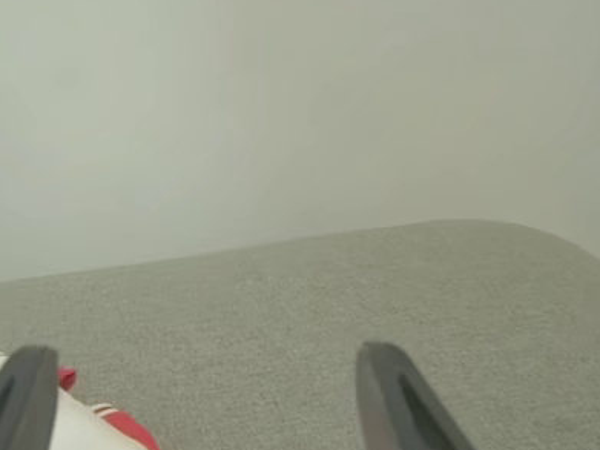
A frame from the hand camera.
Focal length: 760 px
The estimated depth of point x=43, y=115 from the camera is 0.556m.
Of the pair point x=234, y=111 and point x=430, y=292, the one farther out is point x=234, y=111.
From where the picture was taken, point x=501, y=403 is about 0.318m away.
Point x=461, y=246 appears at a camera distance of 0.478m.
Looking through the camera, point x=98, y=45 is about 0.549m away.
Taking depth into account, point x=98, y=45 and point x=234, y=111 are 0.114m apart.
From the viewpoint of this photo, point x=92, y=389 is 0.319m away.
